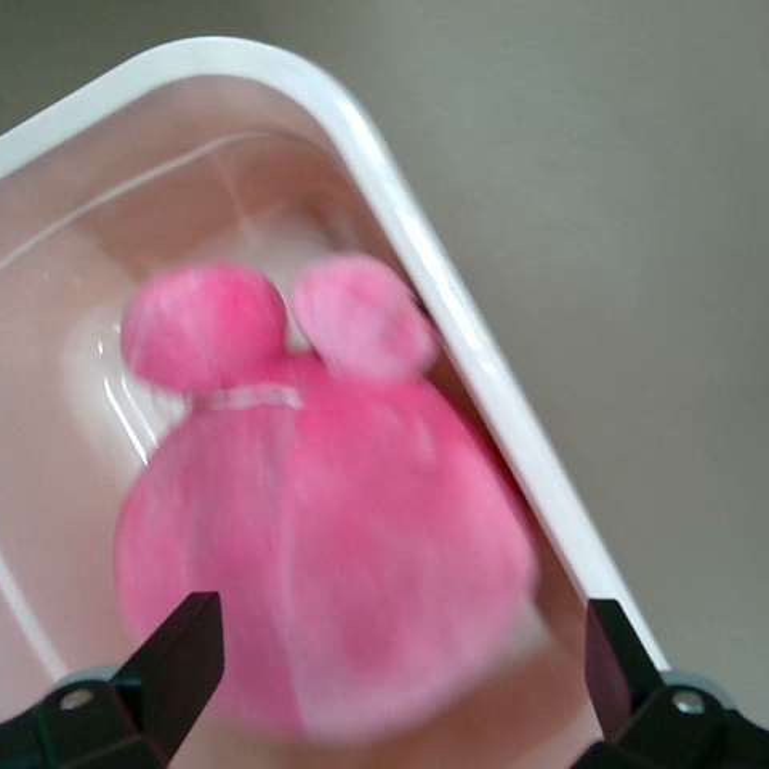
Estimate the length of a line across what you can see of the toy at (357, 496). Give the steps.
Actual size ~ 13.6 cm
Edges: (121, 515), (507, 485)
Size in pixels = sqrt((507 - 121)**2 + (515 - 485)**2) = 387 px
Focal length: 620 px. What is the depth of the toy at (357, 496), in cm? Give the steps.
Depth = focal length * actual size / size in pixels = 620 * 13.6 / 387 = 21.8 cm
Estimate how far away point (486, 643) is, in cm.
20.9
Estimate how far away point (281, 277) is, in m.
0.318
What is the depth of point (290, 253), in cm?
31.7
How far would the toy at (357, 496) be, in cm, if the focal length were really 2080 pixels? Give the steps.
Depth = focal length * actual size / size in pixels = 2080 * 13.6 / 387 = 73.1 cm
